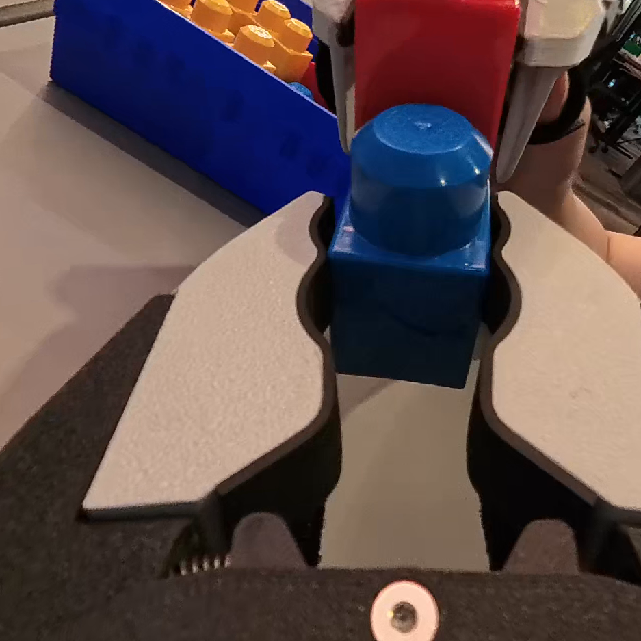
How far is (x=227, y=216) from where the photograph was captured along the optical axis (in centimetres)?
40.0

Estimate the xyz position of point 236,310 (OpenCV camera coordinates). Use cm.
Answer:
(-1.2, -0.3, 9.4)

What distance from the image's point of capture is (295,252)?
0.105 metres

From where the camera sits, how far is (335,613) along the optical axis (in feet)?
0.181

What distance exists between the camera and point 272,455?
2.87 inches

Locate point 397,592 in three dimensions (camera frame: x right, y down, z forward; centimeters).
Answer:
(0.8, 2.5, 5.6)

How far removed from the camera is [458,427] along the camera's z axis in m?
0.361

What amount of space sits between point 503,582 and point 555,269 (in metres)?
0.058

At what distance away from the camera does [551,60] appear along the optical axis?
11.0 cm

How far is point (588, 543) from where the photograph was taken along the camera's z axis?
65 millimetres

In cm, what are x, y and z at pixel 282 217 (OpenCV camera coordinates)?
(-0.6, -2.3, 11.5)

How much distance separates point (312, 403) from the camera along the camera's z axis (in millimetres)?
78

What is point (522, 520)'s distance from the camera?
0.073 m
